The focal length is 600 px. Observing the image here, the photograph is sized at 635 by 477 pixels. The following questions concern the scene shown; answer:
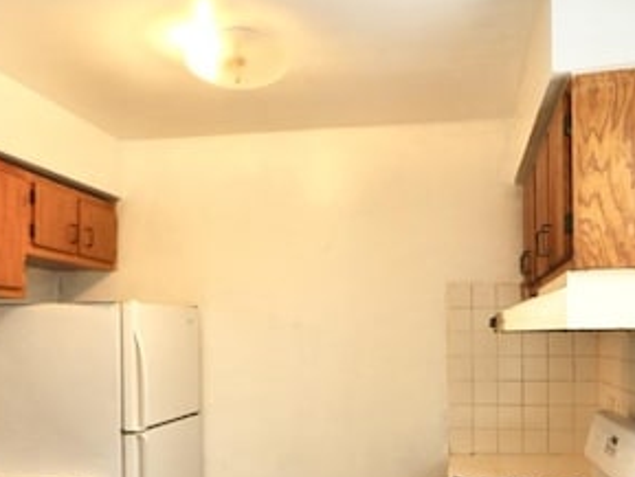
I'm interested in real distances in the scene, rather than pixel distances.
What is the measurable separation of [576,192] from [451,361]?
4.54 ft

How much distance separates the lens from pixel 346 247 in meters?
2.94

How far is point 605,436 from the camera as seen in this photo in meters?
1.82

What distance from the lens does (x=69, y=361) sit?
8.37ft

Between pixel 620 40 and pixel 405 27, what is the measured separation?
29.1 inches

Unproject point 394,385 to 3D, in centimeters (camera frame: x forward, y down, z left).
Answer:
(277, 71, -37)

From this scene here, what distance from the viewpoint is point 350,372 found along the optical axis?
2.83m

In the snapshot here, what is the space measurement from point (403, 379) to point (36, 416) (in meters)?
1.53

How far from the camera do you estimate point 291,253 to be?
301cm

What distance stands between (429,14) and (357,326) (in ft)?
4.67

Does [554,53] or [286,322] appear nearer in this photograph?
[554,53]

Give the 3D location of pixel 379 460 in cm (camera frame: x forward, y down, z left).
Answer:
(271, 106, -29)

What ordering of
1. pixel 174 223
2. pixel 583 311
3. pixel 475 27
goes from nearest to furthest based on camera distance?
pixel 583 311, pixel 475 27, pixel 174 223

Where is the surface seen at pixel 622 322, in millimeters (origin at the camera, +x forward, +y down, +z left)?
(1439, 213, -799)

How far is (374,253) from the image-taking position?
2.89 m

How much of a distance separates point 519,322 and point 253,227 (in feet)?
5.58

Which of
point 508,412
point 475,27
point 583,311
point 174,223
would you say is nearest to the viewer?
point 583,311

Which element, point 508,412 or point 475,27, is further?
point 508,412

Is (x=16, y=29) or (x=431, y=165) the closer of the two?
(x=16, y=29)

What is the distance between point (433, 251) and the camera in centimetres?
283

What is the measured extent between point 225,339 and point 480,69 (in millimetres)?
1706

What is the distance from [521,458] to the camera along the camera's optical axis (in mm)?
2526

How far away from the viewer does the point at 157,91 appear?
2706 mm
